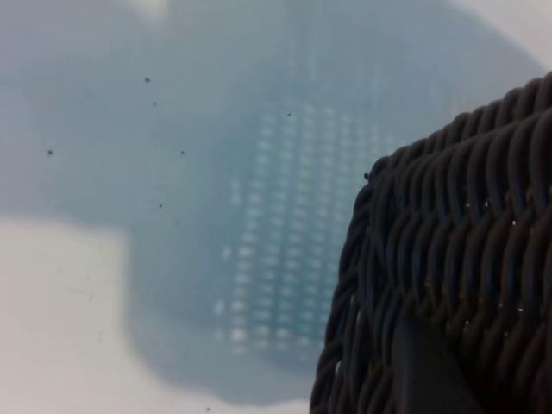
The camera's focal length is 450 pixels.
From the look of it, the spot at pixel (x=506, y=86) is 31.7cm from the camera.
Depth-wise, the spot at pixel (x=466, y=94) exceeds the spot at pixel (x=2, y=22) by 13.7cm.
From the spot at pixel (x=114, y=399) to the spot at pixel (x=2, y=22) it is 14.3cm.
From the viewpoint of this photo, the spot at pixel (x=114, y=399) is 17.4cm away.
The depth of the spot at pixel (x=2, y=244) is 15.5cm.
The range from the camera to the spot at pixel (x=126, y=398) is 17.7cm.
